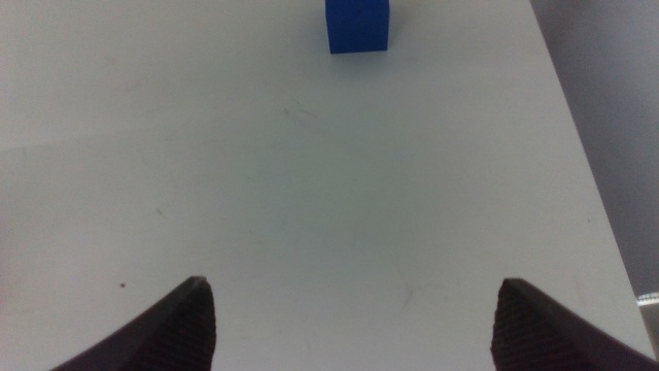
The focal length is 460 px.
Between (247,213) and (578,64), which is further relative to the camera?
(578,64)

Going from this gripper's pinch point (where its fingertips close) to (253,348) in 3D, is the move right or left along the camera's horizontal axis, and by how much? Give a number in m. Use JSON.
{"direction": "left", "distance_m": 0.056}

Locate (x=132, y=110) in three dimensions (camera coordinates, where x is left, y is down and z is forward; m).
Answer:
(0.169, -0.068, 0.414)

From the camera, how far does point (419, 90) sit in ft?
1.30

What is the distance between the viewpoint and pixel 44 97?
428 millimetres

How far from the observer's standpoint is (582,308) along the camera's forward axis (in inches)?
12.69

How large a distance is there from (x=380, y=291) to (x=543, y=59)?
0.24 metres

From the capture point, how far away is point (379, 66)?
40.7 cm

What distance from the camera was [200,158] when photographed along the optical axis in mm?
391

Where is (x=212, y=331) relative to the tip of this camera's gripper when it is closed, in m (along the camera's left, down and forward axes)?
(0.036, 0.005, 0.001)

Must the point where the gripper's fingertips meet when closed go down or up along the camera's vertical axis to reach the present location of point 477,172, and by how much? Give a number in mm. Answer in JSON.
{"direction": "up", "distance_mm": 44}

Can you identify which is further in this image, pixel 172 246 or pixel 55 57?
pixel 55 57

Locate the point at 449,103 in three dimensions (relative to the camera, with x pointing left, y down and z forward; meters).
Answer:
(-0.106, -0.070, 0.388)

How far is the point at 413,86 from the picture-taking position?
1.302 feet

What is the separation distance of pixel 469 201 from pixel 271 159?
0.16 metres

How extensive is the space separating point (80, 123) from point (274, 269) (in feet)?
0.73

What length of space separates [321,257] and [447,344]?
107 millimetres

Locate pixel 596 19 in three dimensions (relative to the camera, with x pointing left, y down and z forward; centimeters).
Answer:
(-32.4, -19.9, 55.1)

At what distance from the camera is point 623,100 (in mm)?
532

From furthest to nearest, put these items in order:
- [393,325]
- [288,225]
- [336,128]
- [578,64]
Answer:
[578,64] → [336,128] → [288,225] → [393,325]

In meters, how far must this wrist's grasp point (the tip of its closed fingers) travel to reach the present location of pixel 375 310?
0.23

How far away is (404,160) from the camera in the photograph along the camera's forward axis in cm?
37.4

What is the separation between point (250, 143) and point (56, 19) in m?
0.25

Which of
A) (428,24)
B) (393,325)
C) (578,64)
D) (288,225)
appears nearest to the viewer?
(393,325)

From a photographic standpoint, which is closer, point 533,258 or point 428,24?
point 533,258

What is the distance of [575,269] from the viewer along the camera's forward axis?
33.2cm

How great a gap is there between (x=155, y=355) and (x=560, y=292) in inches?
12.39
